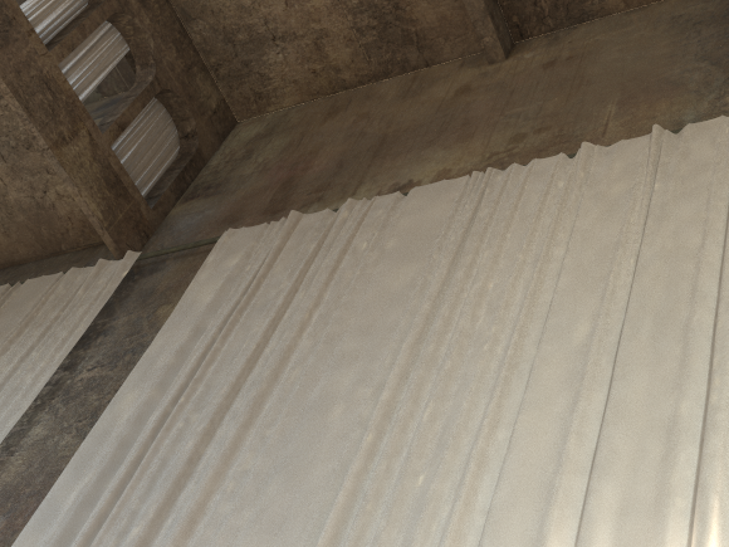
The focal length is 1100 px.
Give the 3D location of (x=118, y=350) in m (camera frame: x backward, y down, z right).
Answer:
(-9.60, 0.67, -2.09)

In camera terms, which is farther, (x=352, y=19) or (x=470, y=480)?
(x=352, y=19)

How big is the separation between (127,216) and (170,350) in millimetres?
2706

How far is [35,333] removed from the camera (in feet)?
33.6

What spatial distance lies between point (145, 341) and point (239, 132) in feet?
12.9

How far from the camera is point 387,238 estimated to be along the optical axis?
28.6 feet

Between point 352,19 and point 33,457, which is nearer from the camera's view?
point 33,457

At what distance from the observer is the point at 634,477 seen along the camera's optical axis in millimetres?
5442

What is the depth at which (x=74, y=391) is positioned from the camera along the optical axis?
932 centimetres

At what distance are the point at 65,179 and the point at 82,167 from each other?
8.5 inches

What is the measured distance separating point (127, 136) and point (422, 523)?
23.6ft

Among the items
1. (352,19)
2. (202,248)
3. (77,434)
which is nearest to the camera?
(77,434)

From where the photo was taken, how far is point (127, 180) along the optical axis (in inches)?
442

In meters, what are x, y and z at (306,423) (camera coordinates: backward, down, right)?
(-7.12, 0.97, -0.38)

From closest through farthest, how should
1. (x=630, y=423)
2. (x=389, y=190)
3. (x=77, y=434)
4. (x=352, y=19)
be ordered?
1. (x=630, y=423)
2. (x=77, y=434)
3. (x=389, y=190)
4. (x=352, y=19)

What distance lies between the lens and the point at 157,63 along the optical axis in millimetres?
11997

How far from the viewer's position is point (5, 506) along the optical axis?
8.29 metres

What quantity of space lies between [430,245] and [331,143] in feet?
10.7

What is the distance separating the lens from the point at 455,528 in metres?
5.66

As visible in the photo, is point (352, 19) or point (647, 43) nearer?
point (647, 43)

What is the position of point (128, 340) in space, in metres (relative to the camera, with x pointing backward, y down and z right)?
(-9.67, 0.58, -2.01)

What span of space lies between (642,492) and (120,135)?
7.44m

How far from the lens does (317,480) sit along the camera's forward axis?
6566 millimetres
